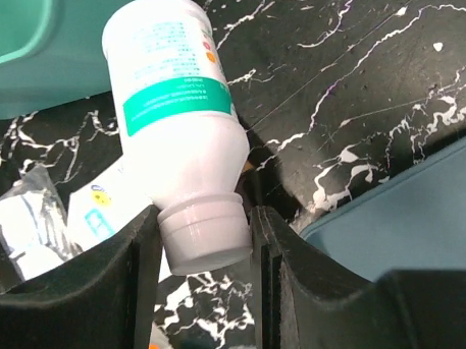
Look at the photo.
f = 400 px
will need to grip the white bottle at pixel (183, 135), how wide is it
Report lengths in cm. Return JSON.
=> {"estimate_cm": 4.1}
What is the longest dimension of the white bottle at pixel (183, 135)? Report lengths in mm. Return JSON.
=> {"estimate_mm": 101}
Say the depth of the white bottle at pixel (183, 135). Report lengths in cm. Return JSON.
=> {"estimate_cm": 12.8}
